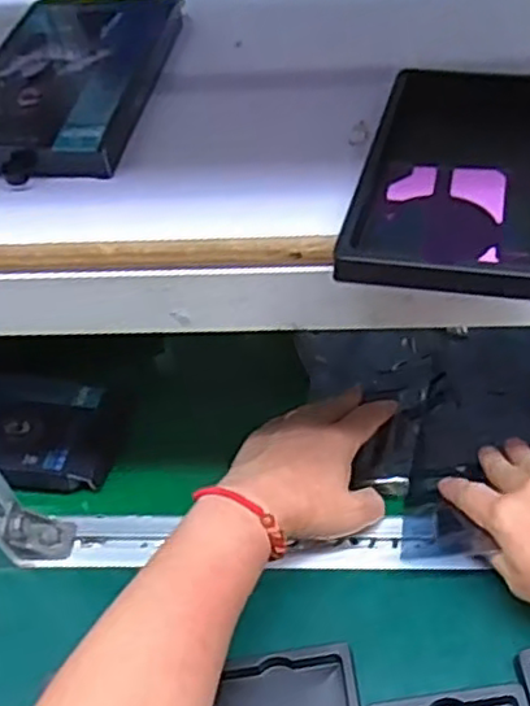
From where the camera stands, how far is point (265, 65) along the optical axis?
1.674 ft

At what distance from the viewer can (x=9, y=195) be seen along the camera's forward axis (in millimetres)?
434

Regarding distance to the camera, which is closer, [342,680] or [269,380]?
[342,680]

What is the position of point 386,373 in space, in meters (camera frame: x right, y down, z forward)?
(0.095, 0.017, 0.609)

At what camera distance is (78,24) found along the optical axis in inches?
20.46

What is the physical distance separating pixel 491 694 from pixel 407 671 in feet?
0.171

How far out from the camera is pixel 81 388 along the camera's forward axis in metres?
0.626

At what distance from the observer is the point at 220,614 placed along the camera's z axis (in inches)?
15.73

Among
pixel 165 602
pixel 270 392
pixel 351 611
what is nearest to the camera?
pixel 165 602

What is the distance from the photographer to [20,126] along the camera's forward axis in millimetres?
451

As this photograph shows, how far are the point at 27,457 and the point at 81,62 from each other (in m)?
0.260

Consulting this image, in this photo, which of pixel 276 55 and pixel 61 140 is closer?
pixel 61 140

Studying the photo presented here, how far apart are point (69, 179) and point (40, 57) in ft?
0.331

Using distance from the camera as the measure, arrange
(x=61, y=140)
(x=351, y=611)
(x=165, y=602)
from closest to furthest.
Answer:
(x=165, y=602)
(x=61, y=140)
(x=351, y=611)

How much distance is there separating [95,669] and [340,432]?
231 mm

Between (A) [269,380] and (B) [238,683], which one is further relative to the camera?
(A) [269,380]

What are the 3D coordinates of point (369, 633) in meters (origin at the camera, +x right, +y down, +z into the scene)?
(0.066, 0.176, 0.469)

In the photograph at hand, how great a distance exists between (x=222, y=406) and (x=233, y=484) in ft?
0.478

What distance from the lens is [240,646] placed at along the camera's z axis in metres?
0.469

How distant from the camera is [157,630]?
36.6 cm

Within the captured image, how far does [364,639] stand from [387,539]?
7.3 cm

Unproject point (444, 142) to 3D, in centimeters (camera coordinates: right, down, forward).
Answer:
(9.2, -10.4, 41.3)

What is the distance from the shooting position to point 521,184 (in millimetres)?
380
